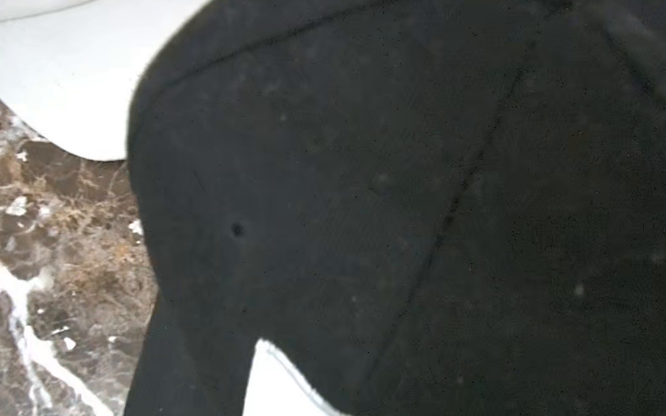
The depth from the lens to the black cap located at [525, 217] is 83 millimetres.
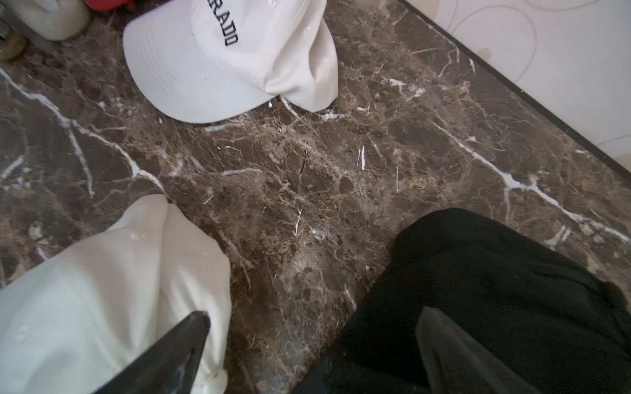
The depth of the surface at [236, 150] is 238 millimetres.
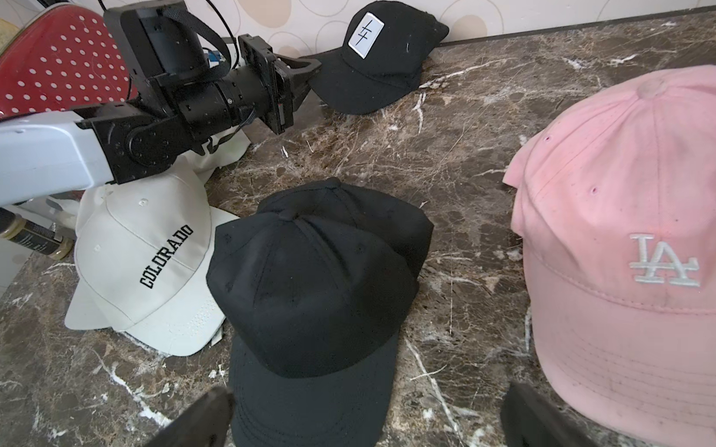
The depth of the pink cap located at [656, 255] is 182 millimetres.
